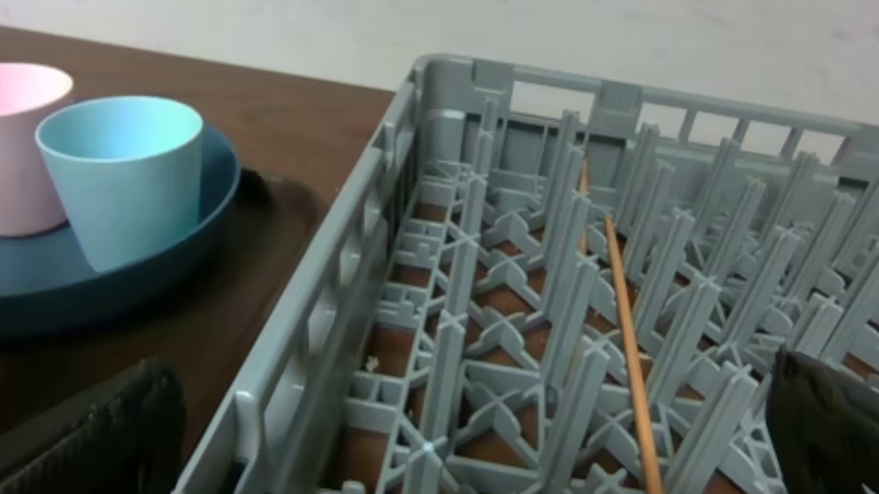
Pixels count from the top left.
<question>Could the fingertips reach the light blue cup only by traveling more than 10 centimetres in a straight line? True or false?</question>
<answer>true</answer>
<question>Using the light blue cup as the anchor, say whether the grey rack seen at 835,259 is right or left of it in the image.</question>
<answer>right</answer>
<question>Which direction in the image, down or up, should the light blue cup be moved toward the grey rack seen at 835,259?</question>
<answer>down</answer>
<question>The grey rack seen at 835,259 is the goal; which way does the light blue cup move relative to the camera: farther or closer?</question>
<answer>farther</answer>
